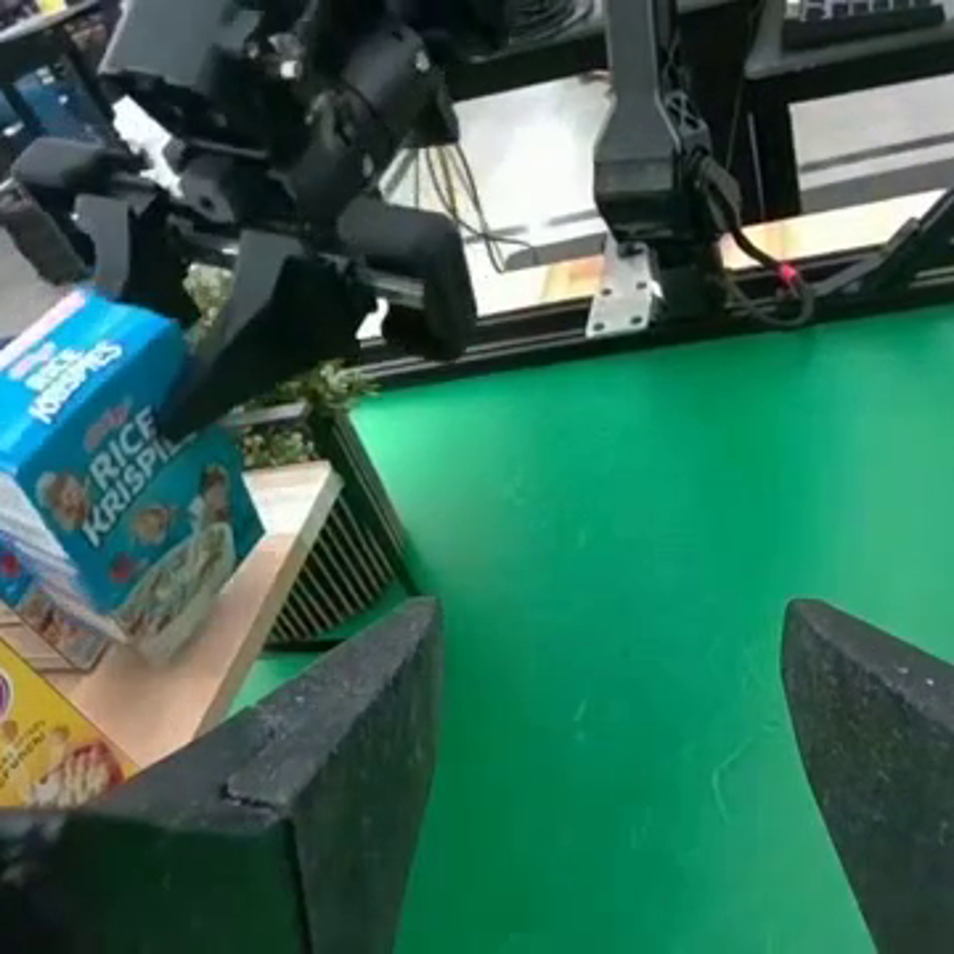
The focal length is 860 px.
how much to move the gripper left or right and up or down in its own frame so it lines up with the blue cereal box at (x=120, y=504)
14.9 cm to the left / 4.7 cm down
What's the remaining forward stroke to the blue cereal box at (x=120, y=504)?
16.7 cm
